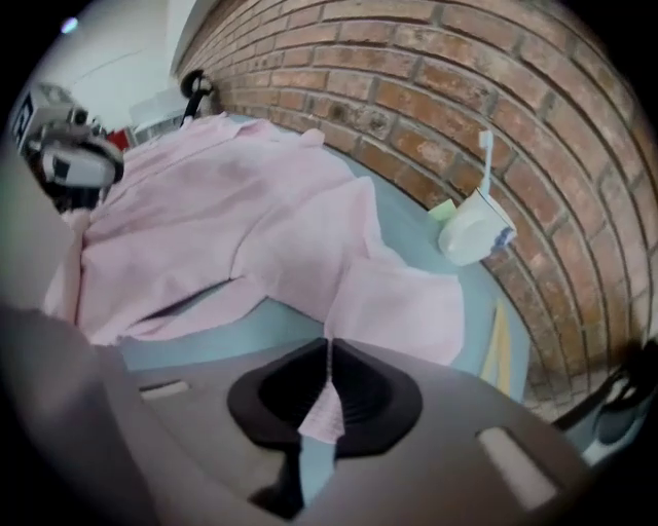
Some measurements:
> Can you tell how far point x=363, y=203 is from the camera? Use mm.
about 176 millimeters
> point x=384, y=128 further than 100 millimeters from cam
yep
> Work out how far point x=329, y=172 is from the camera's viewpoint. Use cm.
about 20.7 centimeters
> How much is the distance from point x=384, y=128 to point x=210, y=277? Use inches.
about 13.3 inches
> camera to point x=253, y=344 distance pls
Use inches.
about 3.9 inches
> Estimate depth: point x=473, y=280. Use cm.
about 18.7 centimeters
